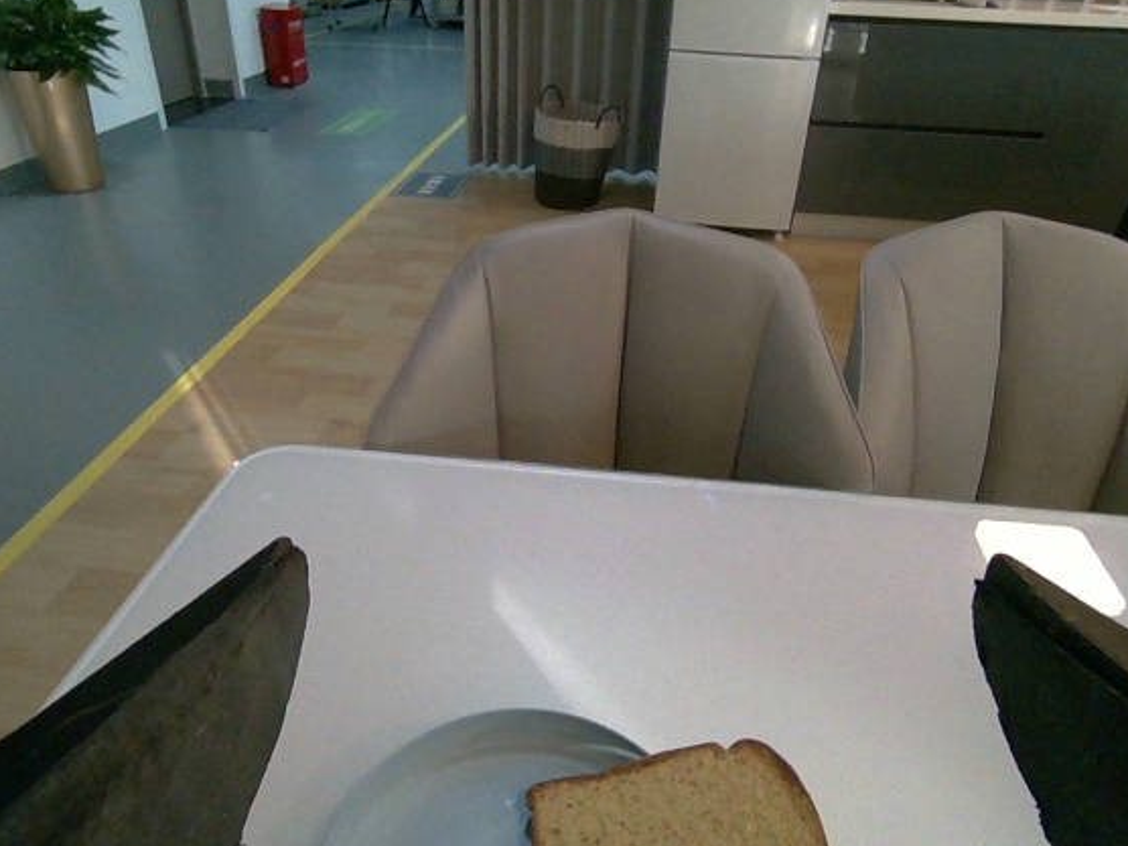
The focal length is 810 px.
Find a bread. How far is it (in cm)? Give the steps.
Pixel: (676, 818)
Opposite edges: (530, 809), (816, 809)
Size in pixels = 816 - 530 = 286 px
Physical size ≈ 14.4 cm
Depth = focal length · physical size / size in pixels = 810 · 14.4 / 286 = 40.8 cm
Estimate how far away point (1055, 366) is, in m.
0.844
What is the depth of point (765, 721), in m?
0.508
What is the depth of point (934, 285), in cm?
82.7
